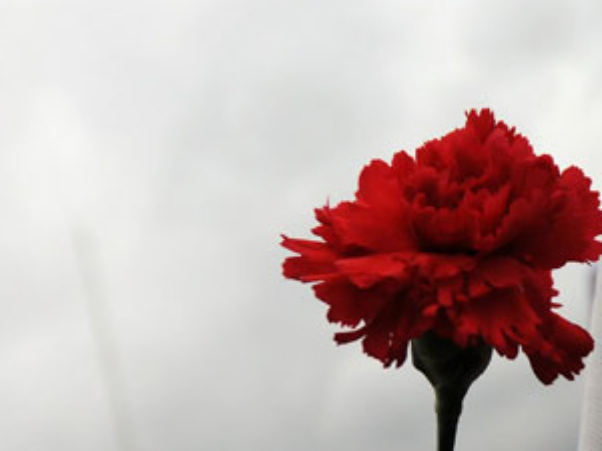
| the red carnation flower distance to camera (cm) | 53.5 |
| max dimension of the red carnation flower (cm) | 7.7 |
